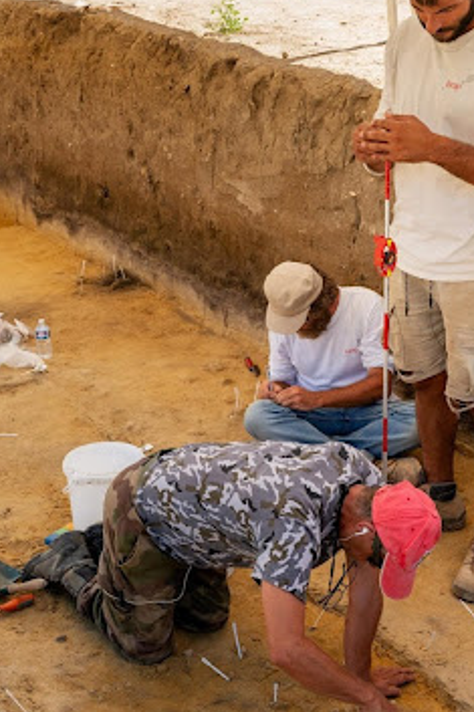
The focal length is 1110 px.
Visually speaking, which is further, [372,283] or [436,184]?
[372,283]

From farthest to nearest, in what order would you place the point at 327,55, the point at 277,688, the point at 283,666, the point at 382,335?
the point at 327,55 → the point at 382,335 → the point at 277,688 → the point at 283,666

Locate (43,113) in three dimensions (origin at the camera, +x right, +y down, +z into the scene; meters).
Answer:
(-1.47, -1.83, 8.46)

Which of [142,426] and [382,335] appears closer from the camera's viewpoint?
[382,335]

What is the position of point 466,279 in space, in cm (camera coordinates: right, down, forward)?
(80, -26, 386)

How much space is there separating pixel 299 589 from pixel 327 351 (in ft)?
5.46

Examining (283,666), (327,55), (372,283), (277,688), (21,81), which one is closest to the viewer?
(283,666)

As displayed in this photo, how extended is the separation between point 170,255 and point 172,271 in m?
0.10

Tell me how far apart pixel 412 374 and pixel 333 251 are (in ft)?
5.25

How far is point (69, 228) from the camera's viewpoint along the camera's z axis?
8400mm

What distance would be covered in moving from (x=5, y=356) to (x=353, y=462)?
3.62 meters

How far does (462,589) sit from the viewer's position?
404 cm

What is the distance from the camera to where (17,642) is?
3939 millimetres

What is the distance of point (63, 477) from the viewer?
16.8 feet

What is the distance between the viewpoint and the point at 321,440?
4.69 m

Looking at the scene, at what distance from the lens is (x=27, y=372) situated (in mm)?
6335

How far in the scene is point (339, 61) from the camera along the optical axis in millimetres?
6303

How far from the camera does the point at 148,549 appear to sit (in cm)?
347

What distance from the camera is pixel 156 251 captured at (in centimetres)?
734

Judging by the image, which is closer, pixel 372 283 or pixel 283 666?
pixel 283 666

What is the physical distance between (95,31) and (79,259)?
63.6 inches

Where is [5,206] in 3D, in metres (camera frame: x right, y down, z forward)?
(-1.95, -1.25, 9.33)

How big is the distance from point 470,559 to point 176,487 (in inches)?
53.5
